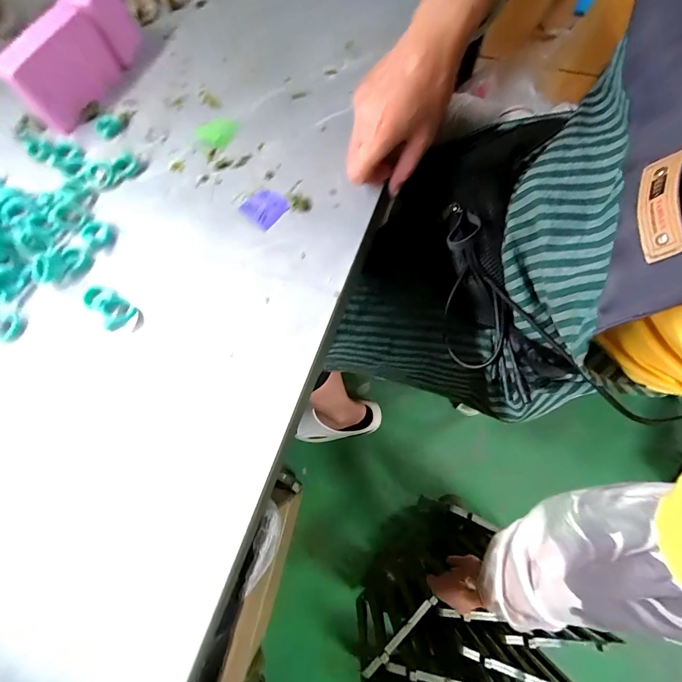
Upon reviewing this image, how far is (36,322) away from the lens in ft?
1.062

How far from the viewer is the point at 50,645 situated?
251 mm

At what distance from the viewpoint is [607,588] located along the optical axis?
25.2 centimetres

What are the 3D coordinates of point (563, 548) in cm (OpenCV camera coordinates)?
(21.7, 20.2, 33.3)

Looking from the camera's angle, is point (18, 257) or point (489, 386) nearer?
point (18, 257)

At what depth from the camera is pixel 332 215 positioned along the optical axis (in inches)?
13.49

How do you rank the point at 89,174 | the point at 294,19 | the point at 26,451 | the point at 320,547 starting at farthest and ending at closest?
the point at 320,547 → the point at 294,19 → the point at 89,174 → the point at 26,451

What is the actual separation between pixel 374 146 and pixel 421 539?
0.903 m

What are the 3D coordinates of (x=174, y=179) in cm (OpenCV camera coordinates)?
(-18.2, -17.7, 37.3)

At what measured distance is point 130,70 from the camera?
0.453 m

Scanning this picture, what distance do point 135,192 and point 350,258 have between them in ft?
0.817

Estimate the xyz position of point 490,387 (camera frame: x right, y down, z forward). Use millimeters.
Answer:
(195, 61, 443)

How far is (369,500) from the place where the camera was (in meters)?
0.916

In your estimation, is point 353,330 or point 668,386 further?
point 353,330

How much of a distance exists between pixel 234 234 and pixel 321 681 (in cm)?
117.0

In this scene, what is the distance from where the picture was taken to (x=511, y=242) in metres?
0.343

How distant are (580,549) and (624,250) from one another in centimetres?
27.5

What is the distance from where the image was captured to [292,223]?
1.114 feet

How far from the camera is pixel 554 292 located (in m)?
0.303

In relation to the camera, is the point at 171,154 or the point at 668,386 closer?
the point at 668,386

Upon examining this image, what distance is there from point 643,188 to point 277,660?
1253mm

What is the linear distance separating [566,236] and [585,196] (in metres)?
0.038

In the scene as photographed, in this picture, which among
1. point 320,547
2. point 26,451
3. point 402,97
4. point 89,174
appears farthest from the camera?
point 320,547
